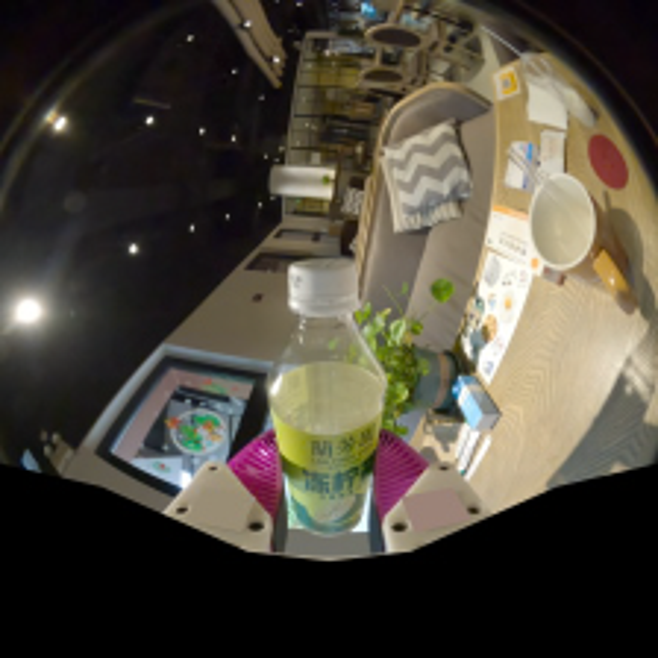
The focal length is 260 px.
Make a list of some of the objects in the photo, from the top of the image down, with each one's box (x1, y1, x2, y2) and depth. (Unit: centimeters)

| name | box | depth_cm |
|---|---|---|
| beige sofa | [355, 82, 496, 352] | 99.8 |
| chevron pillow | [382, 120, 473, 232] | 89.1 |
| white lamp shade | [270, 164, 335, 200] | 439.6 |
| white printed paper | [485, 206, 543, 276] | 29.3 |
| white printed paper | [461, 253, 532, 385] | 39.9 |
| green potted plant | [355, 279, 455, 435] | 43.7 |
| framed display screen | [97, 358, 270, 496] | 145.0 |
| blue and white box | [452, 376, 499, 432] | 33.8 |

